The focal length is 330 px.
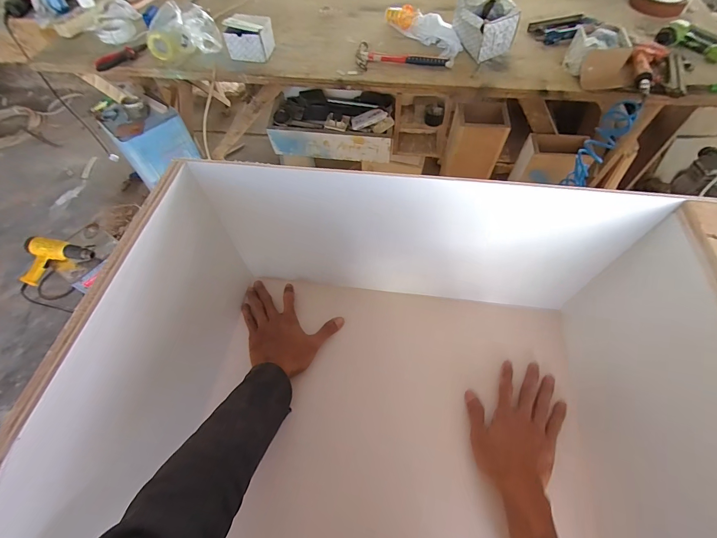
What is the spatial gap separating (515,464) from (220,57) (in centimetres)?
132.4

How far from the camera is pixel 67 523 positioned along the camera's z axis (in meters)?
0.284

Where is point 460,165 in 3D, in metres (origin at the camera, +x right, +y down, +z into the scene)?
(0.386, -0.391, 1.243)

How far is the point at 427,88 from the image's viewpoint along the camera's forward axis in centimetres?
101.2

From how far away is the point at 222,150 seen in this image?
1.453 m

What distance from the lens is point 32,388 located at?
0.254 metres

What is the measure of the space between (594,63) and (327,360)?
1.138 m

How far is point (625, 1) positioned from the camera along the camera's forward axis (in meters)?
1.214

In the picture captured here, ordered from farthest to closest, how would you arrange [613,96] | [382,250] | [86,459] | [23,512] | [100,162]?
1. [100,162]
2. [613,96]
3. [382,250]
4. [86,459]
5. [23,512]

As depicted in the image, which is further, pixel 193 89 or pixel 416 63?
pixel 193 89

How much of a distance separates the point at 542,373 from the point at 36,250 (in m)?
1.610

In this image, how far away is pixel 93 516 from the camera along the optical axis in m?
0.307

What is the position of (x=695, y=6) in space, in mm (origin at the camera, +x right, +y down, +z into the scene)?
(1170, -912, 1142)

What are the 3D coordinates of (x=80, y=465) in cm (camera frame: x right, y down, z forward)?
(-25.1, 17.7, 29.6)

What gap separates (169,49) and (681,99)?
154.4 centimetres

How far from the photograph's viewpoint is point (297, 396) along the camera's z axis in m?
0.548

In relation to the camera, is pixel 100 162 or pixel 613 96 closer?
pixel 613 96

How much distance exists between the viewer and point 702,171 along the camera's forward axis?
1.296 m

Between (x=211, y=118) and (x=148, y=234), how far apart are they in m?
1.981

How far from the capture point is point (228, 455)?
34.0 cm

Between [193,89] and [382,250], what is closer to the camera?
[382,250]

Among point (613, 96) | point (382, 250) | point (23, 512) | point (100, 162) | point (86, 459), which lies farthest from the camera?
point (100, 162)

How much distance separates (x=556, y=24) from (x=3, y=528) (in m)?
1.609
